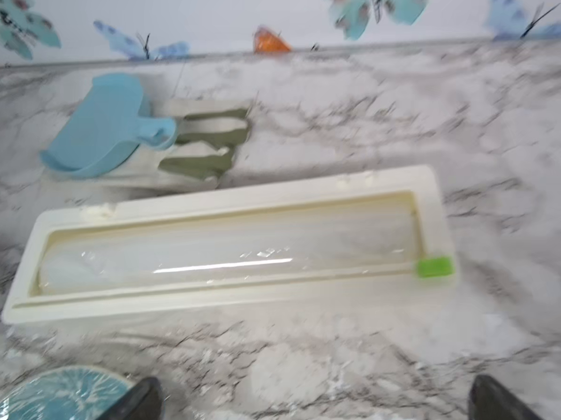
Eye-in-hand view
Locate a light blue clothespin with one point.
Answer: Can't see any light blue clothespin.
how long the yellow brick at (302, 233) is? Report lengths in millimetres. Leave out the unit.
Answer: Not found.
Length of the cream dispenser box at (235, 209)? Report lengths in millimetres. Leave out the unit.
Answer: 337
